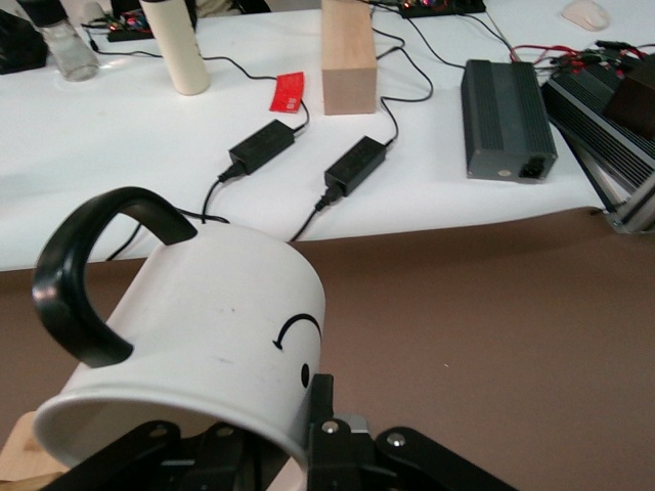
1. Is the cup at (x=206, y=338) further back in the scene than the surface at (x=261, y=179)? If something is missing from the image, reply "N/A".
no
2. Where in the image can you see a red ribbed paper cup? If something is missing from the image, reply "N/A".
N/A
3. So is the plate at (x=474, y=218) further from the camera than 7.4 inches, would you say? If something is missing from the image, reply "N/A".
N/A
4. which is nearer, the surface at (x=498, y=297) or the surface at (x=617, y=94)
the surface at (x=498, y=297)
